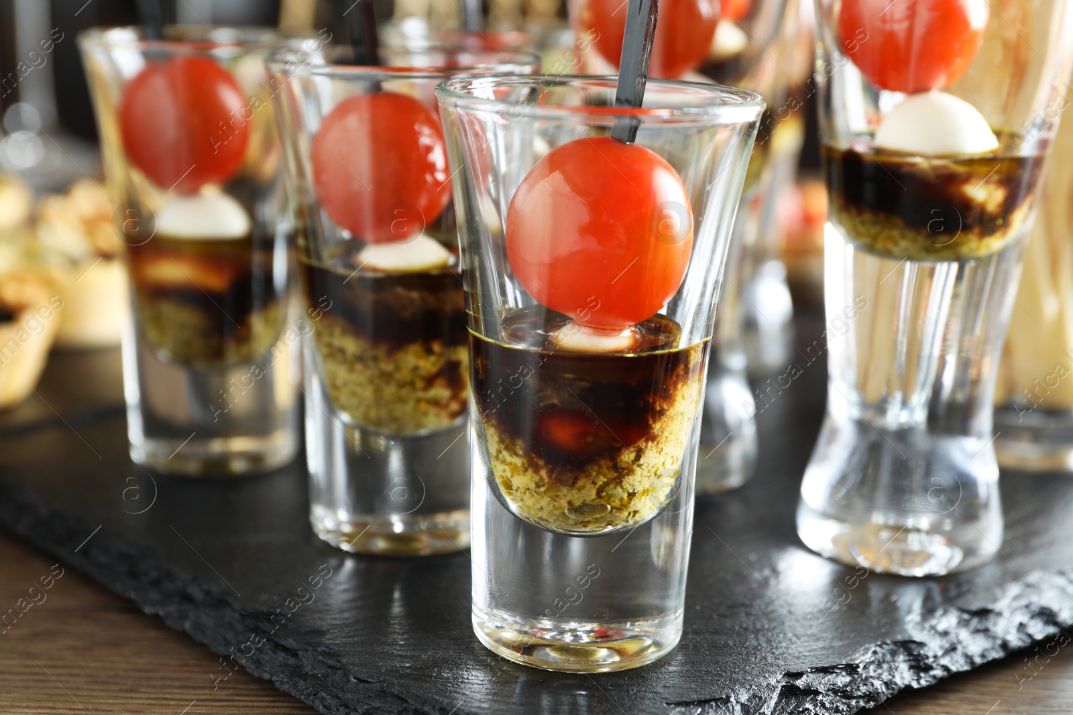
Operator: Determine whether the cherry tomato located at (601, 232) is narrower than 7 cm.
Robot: Yes
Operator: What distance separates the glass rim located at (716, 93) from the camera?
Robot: Around 0.27 m.
